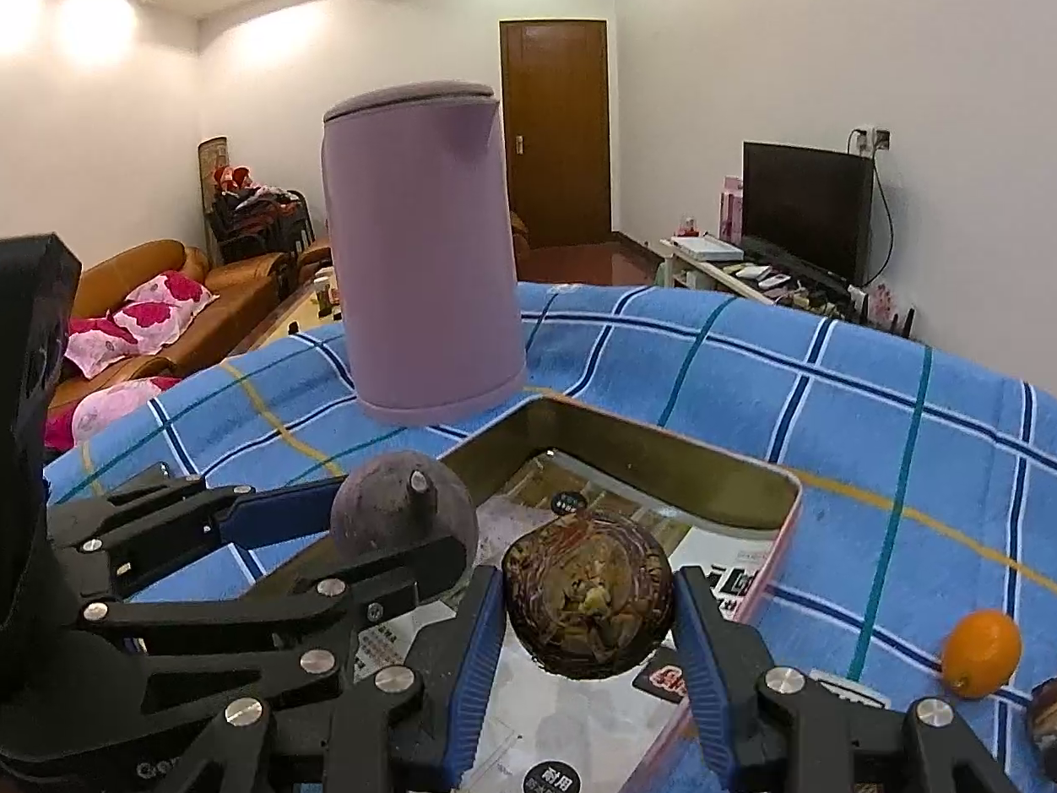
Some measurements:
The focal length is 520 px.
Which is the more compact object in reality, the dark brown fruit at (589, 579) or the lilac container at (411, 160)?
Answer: The dark brown fruit.
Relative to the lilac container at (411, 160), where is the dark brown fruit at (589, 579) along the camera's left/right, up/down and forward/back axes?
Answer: Right by 10.3 centimeters, down by 19.7 centimeters, back by 15.3 centimeters.
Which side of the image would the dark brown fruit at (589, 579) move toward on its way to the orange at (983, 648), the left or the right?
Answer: Right.
